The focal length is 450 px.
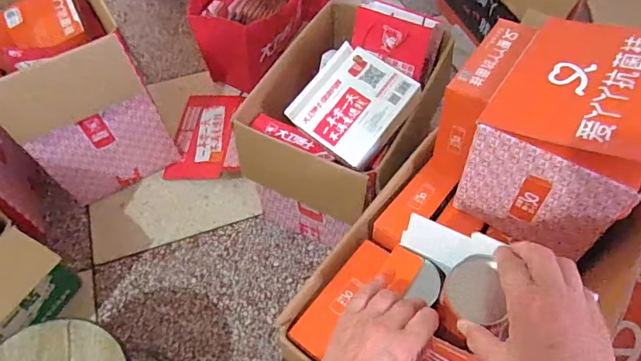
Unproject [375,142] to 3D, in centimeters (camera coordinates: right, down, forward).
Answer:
(10.5, -7.0, 84.5)

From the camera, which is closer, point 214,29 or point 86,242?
point 86,242

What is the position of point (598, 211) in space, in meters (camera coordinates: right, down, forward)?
(0.355, 0.040, 0.558)

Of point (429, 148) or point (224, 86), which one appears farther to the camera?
point (224, 86)

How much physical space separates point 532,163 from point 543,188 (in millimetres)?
45

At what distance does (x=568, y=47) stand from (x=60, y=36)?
3.916ft

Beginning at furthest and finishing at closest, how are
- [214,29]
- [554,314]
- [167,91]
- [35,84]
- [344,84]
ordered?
[167,91] → [214,29] → [35,84] → [344,84] → [554,314]

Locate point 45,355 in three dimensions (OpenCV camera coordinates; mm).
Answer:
(-454, 289, 768)

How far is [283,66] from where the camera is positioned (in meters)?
1.044

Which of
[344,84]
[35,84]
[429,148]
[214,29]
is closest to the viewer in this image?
[429,148]

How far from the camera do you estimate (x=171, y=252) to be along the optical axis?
3.879ft

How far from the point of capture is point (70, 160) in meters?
1.149

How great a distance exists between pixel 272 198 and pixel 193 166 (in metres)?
0.328

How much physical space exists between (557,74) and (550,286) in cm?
37.1

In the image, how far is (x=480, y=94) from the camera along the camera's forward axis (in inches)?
24.89

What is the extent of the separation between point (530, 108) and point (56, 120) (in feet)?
3.267

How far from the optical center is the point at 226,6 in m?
1.424

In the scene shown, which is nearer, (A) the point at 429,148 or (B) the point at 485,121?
(B) the point at 485,121

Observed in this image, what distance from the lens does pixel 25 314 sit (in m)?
0.996

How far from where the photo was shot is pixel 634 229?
566 millimetres

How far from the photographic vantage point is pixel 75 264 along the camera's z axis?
1153 mm

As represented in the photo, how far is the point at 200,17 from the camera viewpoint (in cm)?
138.5

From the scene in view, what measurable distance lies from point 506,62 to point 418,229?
1.093 ft
